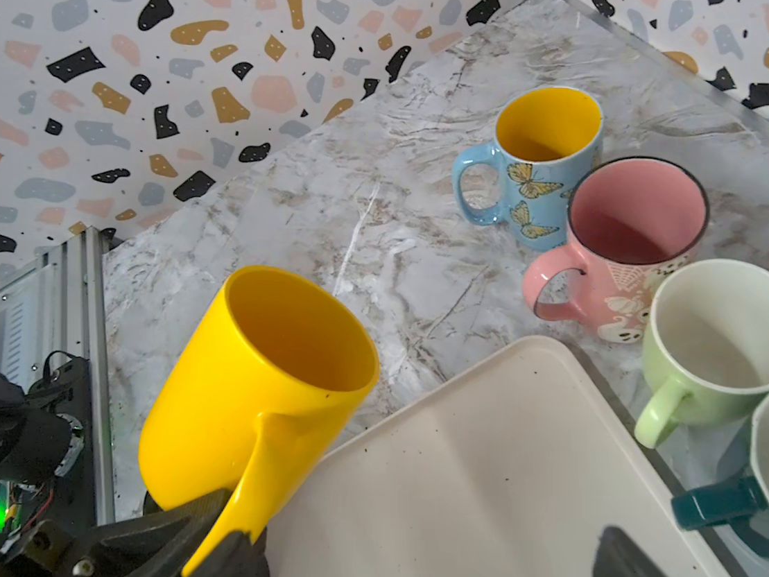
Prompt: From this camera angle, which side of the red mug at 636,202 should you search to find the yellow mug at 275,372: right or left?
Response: left

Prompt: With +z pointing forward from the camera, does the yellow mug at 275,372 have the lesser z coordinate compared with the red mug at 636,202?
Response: yes

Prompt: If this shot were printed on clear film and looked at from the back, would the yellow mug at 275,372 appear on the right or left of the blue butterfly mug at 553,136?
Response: right

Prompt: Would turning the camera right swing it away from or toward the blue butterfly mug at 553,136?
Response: toward

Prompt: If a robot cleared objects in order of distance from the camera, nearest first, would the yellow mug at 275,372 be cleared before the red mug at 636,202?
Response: yes

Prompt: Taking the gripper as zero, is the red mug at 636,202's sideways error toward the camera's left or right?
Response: right

